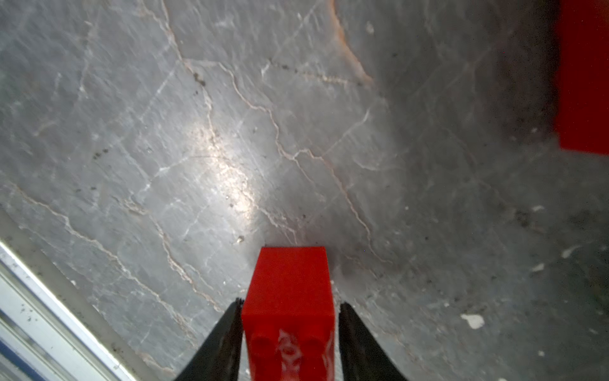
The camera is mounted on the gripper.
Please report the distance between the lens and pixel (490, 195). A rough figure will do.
about 9 cm
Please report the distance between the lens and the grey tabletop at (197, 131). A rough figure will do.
about 9 cm
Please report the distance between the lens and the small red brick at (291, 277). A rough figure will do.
about 9 cm
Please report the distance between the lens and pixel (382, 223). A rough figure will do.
about 10 cm
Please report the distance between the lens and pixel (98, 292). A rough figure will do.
about 12 cm
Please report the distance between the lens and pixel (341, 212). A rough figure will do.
about 10 cm
